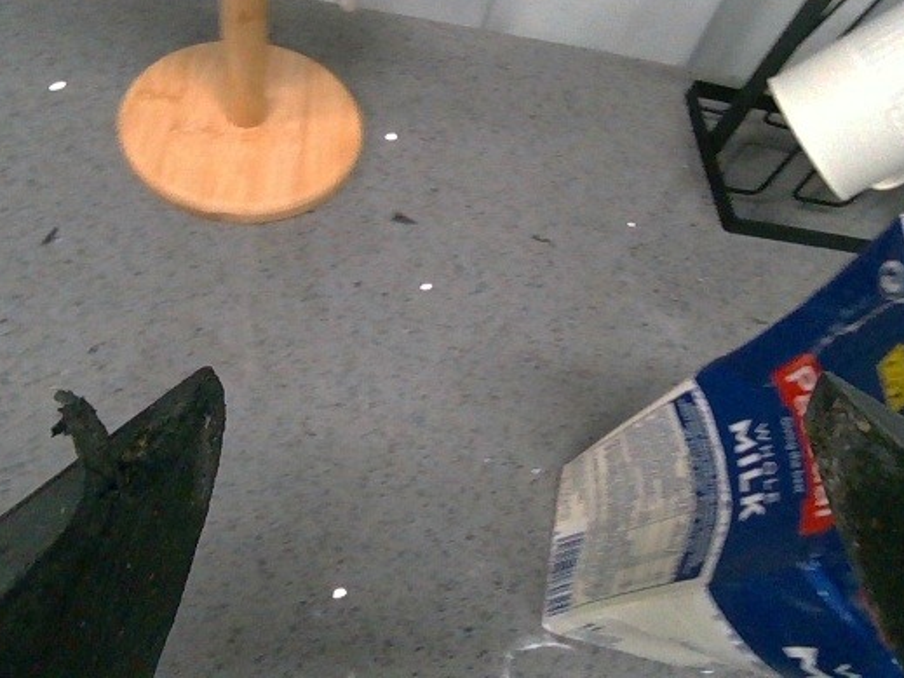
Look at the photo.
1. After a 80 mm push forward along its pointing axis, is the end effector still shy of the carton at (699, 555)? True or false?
False.
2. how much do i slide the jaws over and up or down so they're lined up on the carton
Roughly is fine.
Right: 66 mm and down: 104 mm.
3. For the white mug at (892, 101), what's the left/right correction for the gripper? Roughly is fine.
Right: 217 mm.
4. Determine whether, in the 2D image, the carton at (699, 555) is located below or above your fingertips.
Below.
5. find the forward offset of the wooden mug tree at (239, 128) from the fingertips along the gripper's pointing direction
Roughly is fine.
Approx. 289 mm.
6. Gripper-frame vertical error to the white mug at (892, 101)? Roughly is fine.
Down: 30 mm.
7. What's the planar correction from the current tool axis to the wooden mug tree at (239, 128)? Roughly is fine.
Left: 120 mm and down: 52 mm.
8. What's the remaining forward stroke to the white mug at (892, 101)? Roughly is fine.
Approx. 265 mm.
